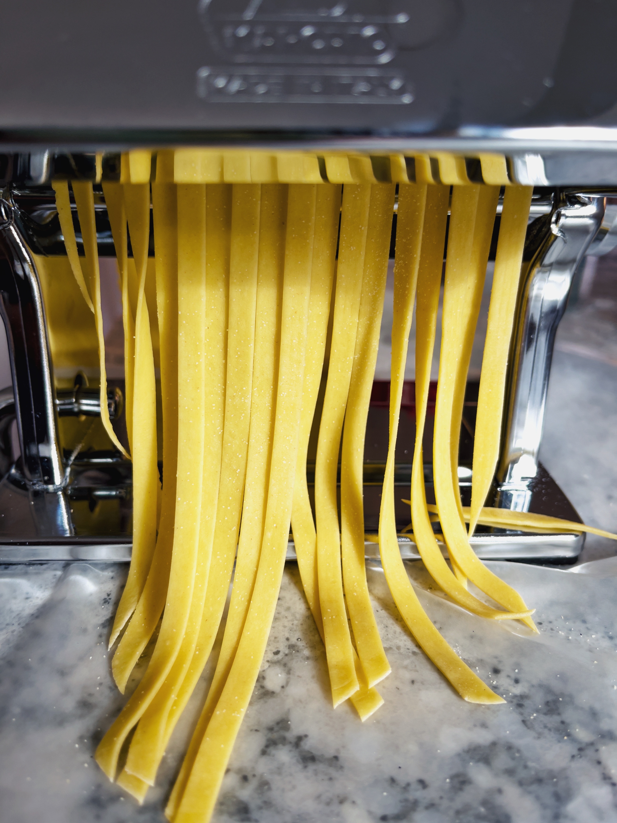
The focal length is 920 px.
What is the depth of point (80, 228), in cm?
25.1
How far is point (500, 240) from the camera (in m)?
0.249
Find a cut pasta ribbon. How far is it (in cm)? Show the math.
Location: (387, 518)
Edges: (400, 189), (466, 700)
Size in the image = √((466 - 400)² + (700 - 189)²) = 515 px
Real size ≈ 13.9 cm
Distance from the camera = focal length · real size / size in the image = 920 · 13.9 / 515 = 24.8 cm
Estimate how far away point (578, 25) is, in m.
0.179
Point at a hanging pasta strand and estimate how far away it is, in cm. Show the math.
Location: (256, 451)
Edges: (172, 806), (285, 189)
Size in the image = √((285 - 172)² + (806 - 189)²) = 627 px
Real size ≈ 17.3 cm
Distance from the camera = focal length · real size / size in the image = 920 · 17.3 / 627 = 25.4 cm
